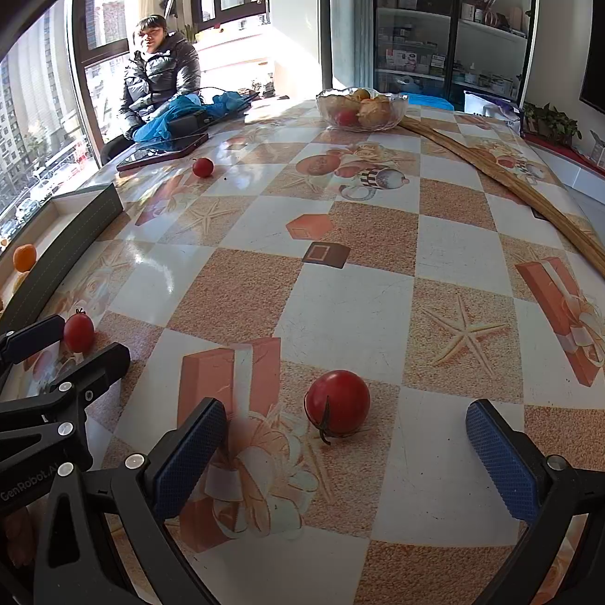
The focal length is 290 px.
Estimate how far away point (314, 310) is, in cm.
14.3
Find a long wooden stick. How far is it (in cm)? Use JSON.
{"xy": [578, 238], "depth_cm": 17.0}
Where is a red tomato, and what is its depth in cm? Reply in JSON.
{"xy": [337, 402], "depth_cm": 9.6}
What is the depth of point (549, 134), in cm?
125.7
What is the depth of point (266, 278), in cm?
15.6
